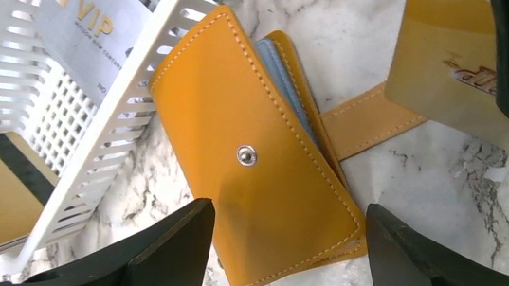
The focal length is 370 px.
Query: Moving sideways at a steady speed, the white basket at (x=84, y=141) would exit the picture quickest by heading which way, left or right?
Result: left
Query: Relative to the white basket at (x=84, y=141), is the camera's pointing error a rightward one?
Result: yes
Query: Which way should the silvery-white card at (x=90, y=19) slide to get farther from the centre of the photo, left or right?
Result: left
